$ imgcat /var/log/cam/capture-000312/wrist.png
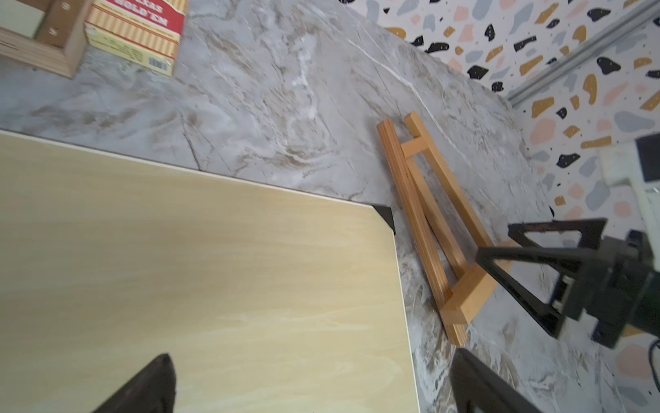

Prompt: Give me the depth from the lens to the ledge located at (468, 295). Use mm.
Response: 329 millimeters

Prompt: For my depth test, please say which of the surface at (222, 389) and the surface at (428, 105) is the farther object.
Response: the surface at (428, 105)

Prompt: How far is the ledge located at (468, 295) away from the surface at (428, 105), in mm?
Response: 329 millimeters

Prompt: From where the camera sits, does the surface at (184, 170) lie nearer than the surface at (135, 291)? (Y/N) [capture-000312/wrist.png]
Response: N

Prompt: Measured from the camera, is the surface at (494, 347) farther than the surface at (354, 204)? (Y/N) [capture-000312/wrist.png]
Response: Y

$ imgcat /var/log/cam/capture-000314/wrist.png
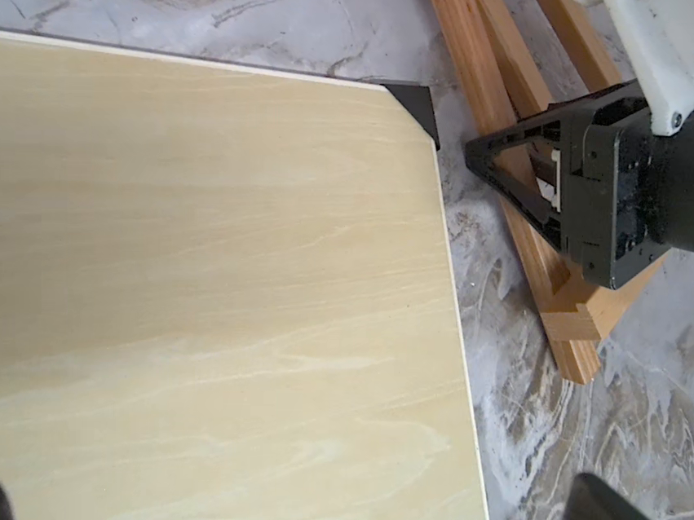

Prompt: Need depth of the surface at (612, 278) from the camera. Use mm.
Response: 242 millimeters

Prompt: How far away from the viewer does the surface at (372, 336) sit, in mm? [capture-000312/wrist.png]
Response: 279 millimeters

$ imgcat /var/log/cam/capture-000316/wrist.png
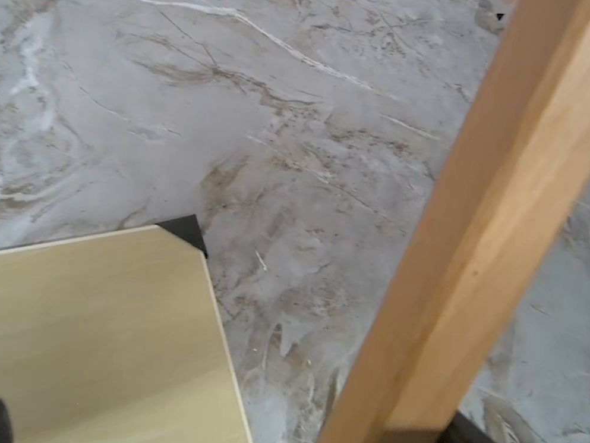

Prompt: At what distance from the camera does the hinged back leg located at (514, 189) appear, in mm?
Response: 66 millimeters

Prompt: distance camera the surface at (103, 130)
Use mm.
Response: 309 millimeters

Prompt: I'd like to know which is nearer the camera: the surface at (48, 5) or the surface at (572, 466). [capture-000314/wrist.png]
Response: the surface at (48, 5)

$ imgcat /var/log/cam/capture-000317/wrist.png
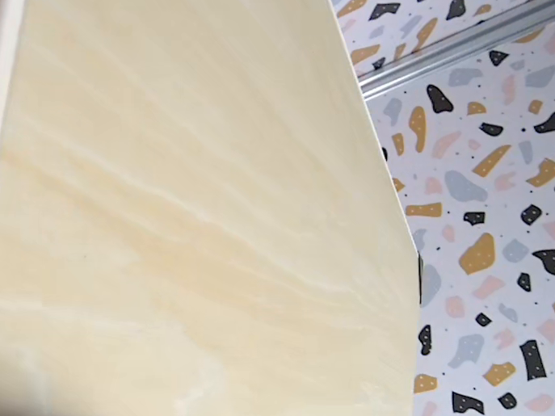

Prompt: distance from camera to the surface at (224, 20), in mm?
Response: 137 millimeters

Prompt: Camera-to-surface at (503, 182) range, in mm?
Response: 972 millimeters

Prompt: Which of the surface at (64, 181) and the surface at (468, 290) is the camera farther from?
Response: the surface at (468, 290)

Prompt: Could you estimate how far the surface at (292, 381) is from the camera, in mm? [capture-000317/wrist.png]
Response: 172 millimeters

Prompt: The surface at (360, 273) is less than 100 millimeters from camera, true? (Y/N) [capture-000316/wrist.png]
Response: N

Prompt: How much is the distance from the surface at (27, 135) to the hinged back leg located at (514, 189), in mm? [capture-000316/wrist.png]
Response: 331 millimeters

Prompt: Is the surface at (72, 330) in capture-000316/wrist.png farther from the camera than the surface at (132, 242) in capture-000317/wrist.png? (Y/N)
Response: Y

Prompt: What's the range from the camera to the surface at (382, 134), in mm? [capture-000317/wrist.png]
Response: 994 millimeters

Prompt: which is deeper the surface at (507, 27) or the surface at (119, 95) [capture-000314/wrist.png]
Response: the surface at (507, 27)

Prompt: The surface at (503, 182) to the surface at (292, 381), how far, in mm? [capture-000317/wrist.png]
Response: 858 millimeters

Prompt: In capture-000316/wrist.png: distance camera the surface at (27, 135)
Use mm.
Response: 281 millimeters

